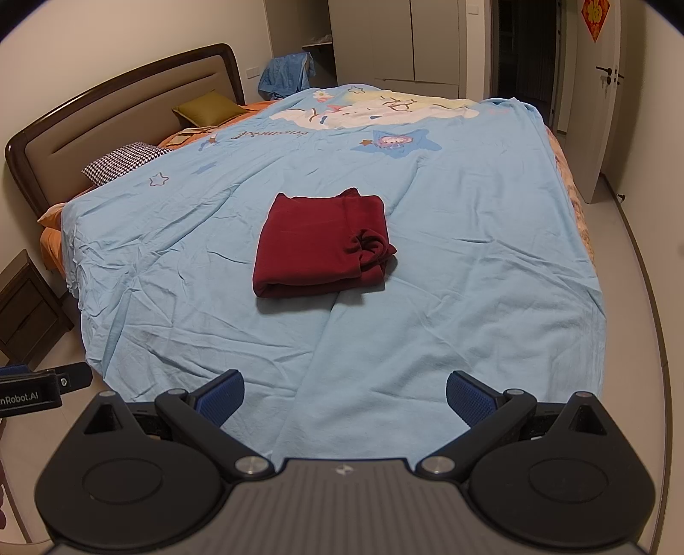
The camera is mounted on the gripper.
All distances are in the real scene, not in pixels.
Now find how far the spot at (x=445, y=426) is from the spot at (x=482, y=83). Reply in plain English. The straight-line distance between the spot at (x=482, y=83) and the spot at (x=445, y=426) is 2.952 m.
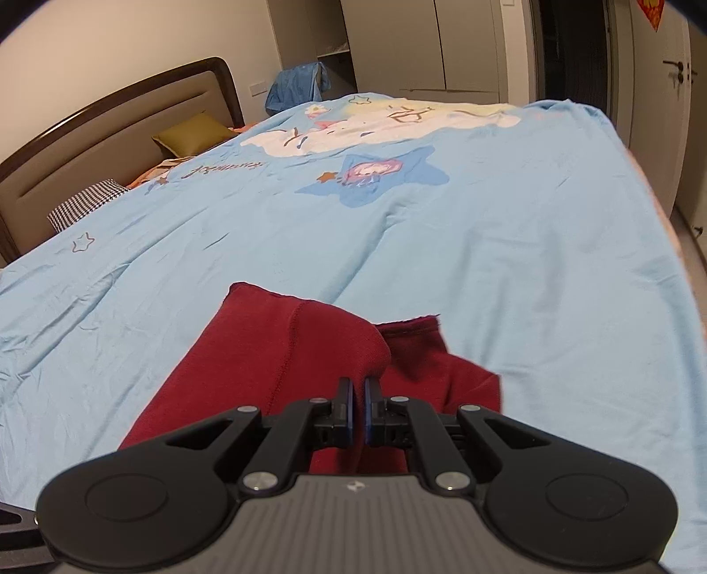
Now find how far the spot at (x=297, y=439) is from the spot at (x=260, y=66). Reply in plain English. The straight-line distance between the spot at (x=260, y=66) and the spot at (x=297, y=439) is 2.942 m.
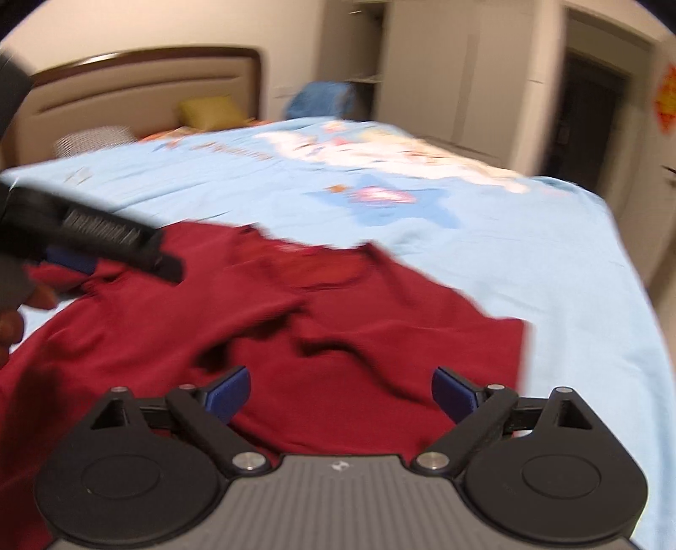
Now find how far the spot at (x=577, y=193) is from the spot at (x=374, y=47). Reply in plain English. The straight-line distance between the spot at (x=374, y=47) and the spot at (x=577, y=193) is 2.987 m.
